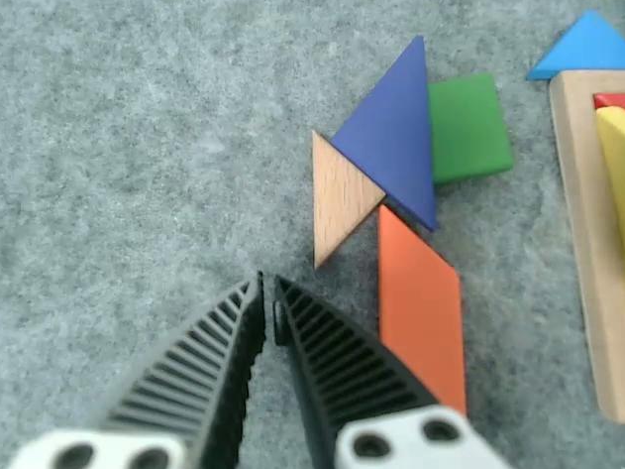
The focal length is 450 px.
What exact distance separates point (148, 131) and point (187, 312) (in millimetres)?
61

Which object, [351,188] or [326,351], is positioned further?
[351,188]

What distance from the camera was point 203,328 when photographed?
4.18 inches

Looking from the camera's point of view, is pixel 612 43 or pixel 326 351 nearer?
pixel 326 351

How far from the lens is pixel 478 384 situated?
0.460 feet

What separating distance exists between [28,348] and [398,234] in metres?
0.115

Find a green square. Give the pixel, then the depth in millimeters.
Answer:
(469, 129), 144 millimeters

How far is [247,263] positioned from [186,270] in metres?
0.019

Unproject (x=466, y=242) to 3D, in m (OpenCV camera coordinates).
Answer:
(0.049, 0.003, 0.147)

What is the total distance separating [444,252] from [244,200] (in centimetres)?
6.6

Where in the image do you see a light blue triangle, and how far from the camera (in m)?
(584, 48), 0.157 m

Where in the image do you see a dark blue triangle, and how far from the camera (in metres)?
(396, 131), 0.136 metres

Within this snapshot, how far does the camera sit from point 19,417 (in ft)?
0.427

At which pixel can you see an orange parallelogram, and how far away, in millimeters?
[421, 305], 129 millimeters

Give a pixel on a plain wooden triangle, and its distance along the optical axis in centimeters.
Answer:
(342, 195), 13.6 centimeters

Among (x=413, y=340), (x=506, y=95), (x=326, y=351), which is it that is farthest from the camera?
(x=506, y=95)

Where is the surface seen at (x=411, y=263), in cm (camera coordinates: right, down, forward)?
(2.9, 0.8, 13.1)

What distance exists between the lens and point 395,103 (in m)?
0.136

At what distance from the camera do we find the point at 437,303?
129 millimetres

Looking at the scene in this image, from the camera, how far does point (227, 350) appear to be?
0.096m

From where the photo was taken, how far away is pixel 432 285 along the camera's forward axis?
0.428 feet

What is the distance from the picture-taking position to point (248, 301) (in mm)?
113
